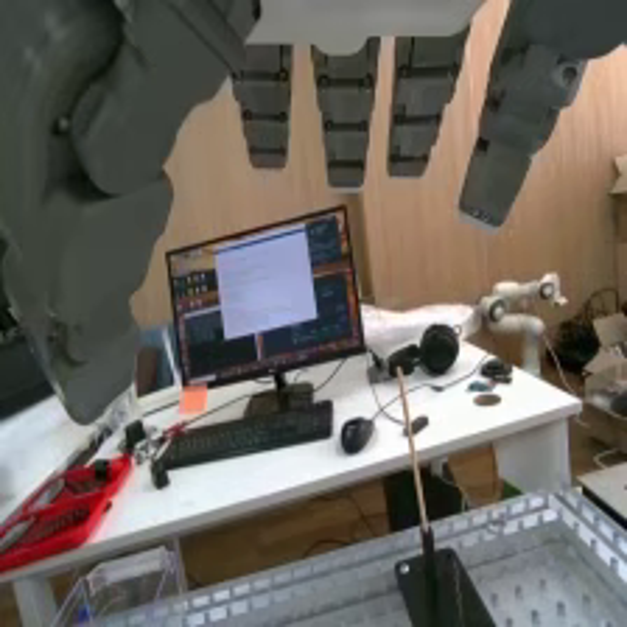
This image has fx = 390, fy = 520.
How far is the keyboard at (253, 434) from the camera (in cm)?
96.9
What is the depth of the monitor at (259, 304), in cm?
113.6
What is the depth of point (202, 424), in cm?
112.2
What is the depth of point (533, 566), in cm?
38.9
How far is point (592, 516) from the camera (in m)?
0.429
